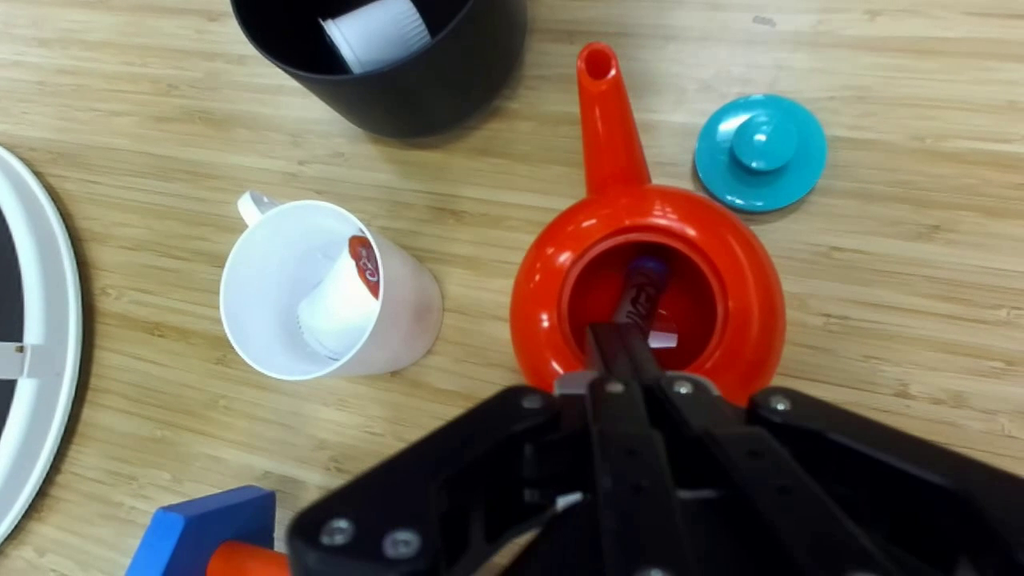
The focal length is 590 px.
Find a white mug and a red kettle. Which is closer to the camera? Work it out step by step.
White mug: pixel (241, 305), depth ≈ 24.6 cm
Red kettle: pixel (752, 279), depth ≈ 19.8 cm
Depths: 19.8 < 24.6
Answer: red kettle
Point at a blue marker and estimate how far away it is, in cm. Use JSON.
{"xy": [639, 292], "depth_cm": 21.9}
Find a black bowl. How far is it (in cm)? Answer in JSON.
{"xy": [455, 88], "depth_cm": 26.8}
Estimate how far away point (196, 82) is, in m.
0.363
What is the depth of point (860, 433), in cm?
11.0
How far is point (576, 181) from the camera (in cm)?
30.0
